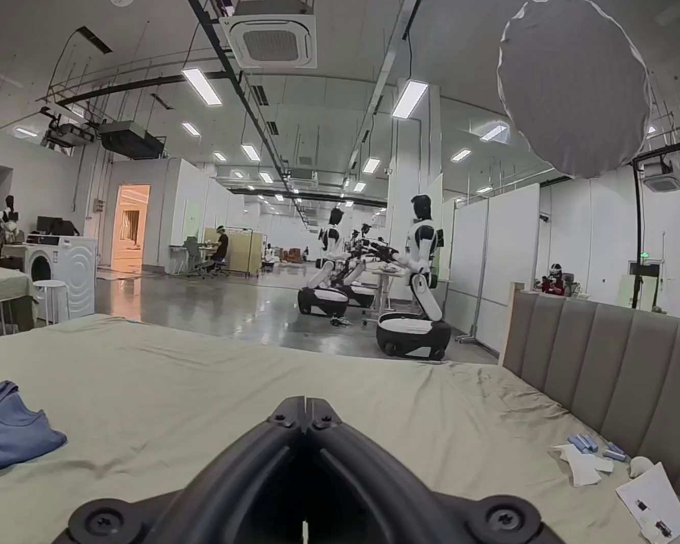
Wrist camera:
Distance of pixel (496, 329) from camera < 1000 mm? No
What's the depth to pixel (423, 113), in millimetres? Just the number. 6102
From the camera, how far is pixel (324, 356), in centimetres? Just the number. 110
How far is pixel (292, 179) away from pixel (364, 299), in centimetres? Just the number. 506
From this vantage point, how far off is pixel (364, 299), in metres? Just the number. 5.18
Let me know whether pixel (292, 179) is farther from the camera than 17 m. No
